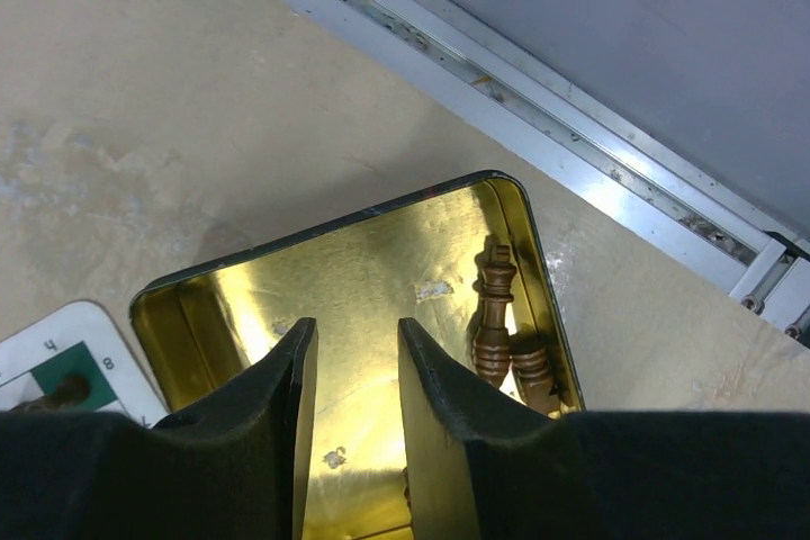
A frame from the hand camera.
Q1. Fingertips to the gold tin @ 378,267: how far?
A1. 10.0 centimeters

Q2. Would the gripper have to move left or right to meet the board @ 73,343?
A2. Left

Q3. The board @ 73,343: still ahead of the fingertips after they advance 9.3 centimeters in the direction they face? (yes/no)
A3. No

